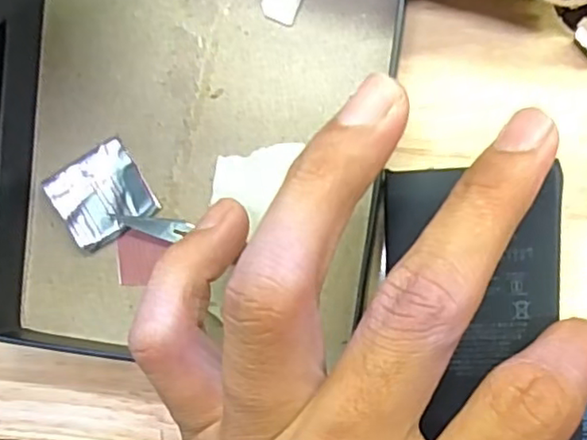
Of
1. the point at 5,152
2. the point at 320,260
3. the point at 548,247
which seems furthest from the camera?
the point at 5,152

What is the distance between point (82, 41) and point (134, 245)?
0.06m

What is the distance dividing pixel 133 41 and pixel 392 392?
11.9cm

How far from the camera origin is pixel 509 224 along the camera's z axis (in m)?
0.13

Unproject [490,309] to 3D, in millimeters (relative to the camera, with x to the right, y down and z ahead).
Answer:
(50, 23, 149)

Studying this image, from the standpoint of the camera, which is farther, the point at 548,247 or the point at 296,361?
the point at 548,247

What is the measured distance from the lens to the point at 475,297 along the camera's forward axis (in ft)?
0.40

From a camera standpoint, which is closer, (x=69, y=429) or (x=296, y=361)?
(x=296, y=361)

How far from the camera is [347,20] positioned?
17.0 cm

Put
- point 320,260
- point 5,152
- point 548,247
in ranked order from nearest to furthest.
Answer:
point 320,260
point 548,247
point 5,152

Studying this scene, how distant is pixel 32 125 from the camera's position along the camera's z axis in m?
0.18

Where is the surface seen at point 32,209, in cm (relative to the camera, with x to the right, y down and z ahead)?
(-6.9, -0.1, 18.3)

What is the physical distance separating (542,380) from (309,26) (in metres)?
0.11

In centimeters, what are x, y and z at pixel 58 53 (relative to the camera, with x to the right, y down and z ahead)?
(-6.1, -4.1, 18.6)

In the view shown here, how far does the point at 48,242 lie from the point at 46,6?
0.201ft

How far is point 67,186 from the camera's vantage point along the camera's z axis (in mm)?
180

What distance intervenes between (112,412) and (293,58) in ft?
0.36

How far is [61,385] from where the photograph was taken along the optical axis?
0.592 feet

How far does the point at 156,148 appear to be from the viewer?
0.18 m

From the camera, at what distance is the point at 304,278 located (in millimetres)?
119

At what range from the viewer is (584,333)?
0.12 meters

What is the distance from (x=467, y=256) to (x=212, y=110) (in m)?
0.08
